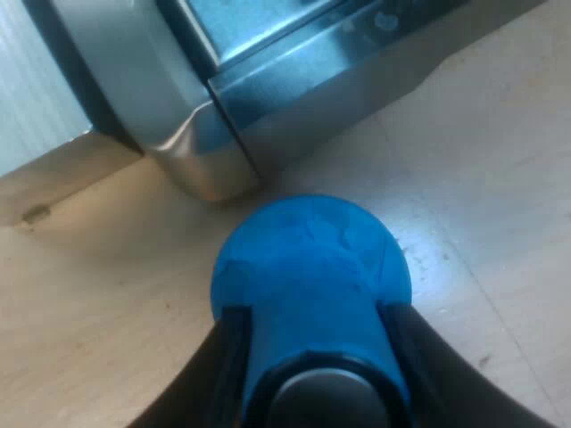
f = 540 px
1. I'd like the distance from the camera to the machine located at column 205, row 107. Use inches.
Roughly 5 inches
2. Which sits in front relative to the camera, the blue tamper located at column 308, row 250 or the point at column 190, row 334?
The blue tamper located at column 308, row 250
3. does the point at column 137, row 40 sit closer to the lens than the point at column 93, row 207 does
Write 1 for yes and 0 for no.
1
